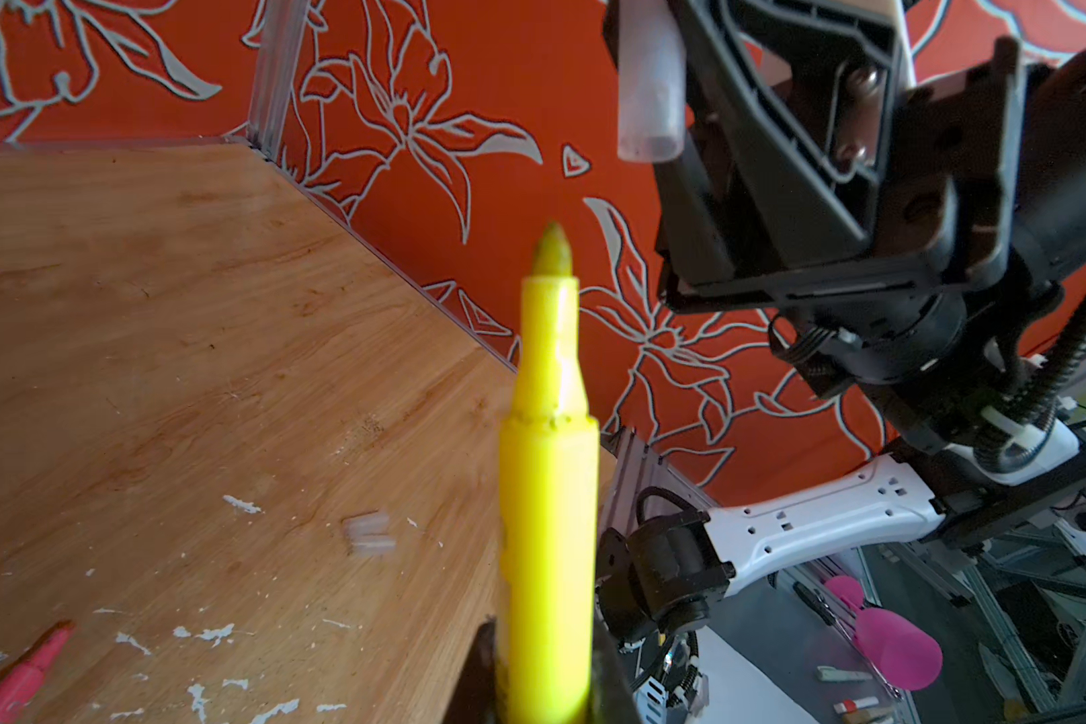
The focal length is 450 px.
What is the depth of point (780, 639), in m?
0.613
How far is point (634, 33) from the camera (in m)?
0.102
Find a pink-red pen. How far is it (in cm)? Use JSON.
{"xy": [25, 687], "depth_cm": 23.8}
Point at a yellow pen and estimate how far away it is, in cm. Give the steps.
Pixel: (549, 446)
Edge pixels: (501, 514), (594, 516)
Apparent size = sqrt((594 - 501)^2 + (516 - 514)^2) = 93 px
Physical size ≈ 1.4 cm
Distance = focal length * physical size / apparent size = 450 * 1.4 / 93 = 6.8 cm
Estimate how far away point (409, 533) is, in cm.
42.0
